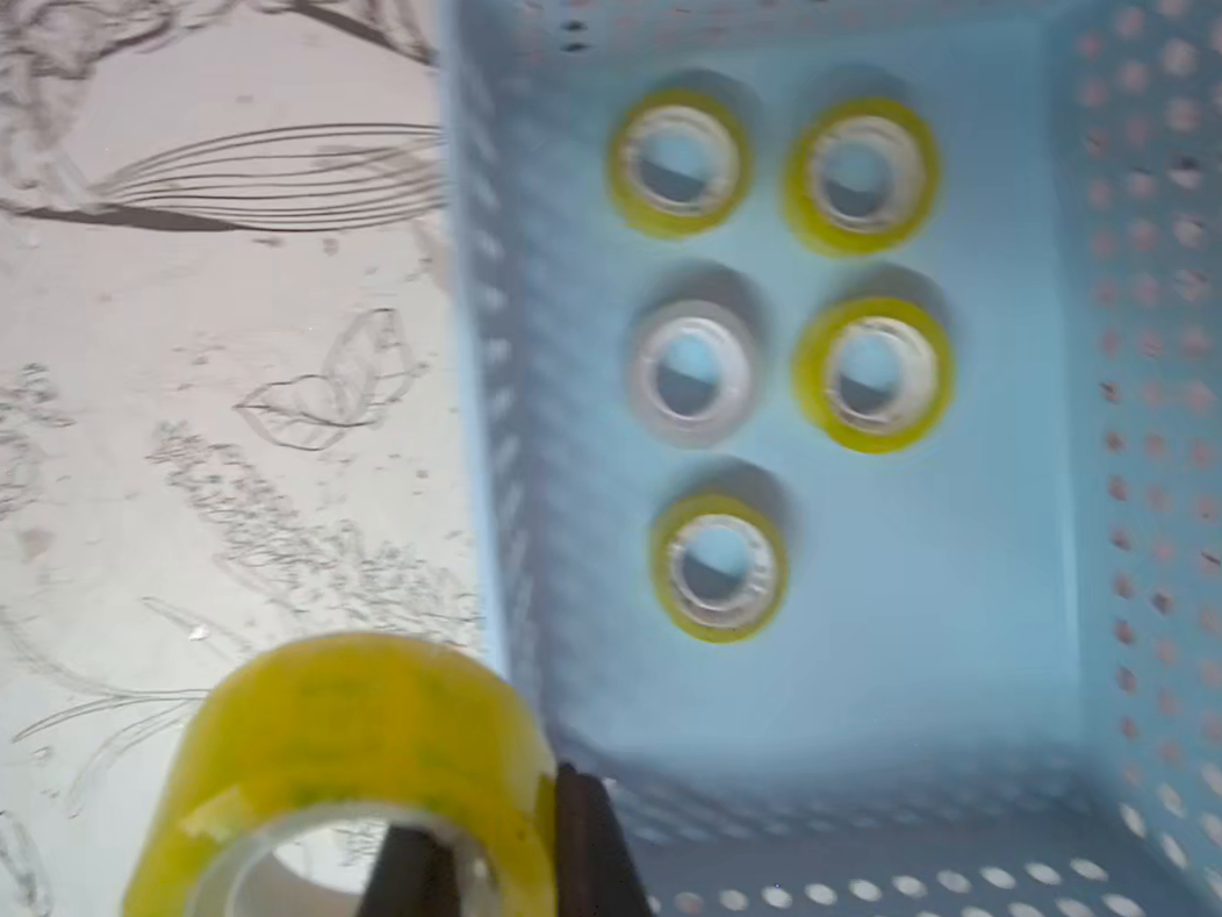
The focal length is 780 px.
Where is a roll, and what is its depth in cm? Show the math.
Pixel: (876, 349)
Edge pixels: (792, 375), (951, 375)
Size in the image = 951 - 792 = 159 px
Actual size: about 5.1 cm
Distance from the camera = focal length * actual size / size in the image = 780 * 5.1 / 159 = 25.0 cm
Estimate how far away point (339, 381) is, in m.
0.285
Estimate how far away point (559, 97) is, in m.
0.275
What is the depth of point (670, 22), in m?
0.243
